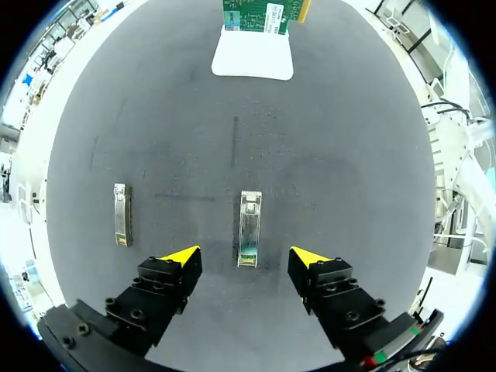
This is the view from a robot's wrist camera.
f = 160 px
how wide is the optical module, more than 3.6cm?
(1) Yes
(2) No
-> (2)
